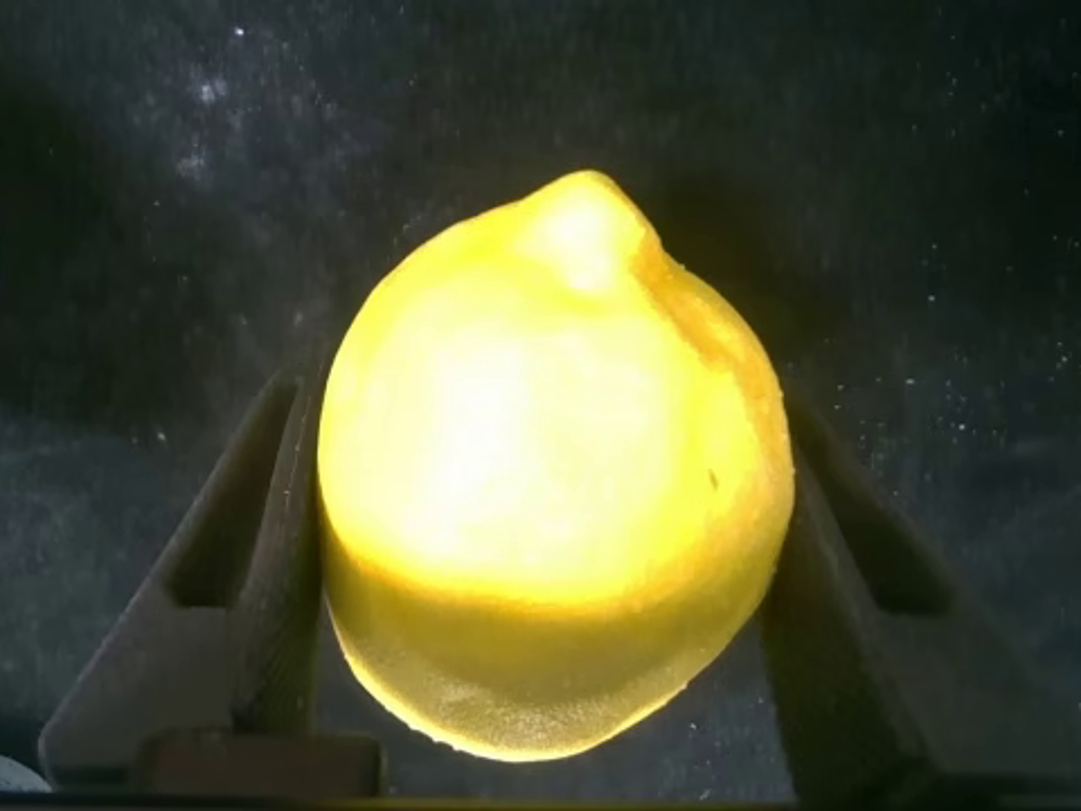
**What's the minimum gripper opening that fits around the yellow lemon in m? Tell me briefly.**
Approximately 0.071 m.

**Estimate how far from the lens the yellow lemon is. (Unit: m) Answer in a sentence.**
It's 0.081 m away.

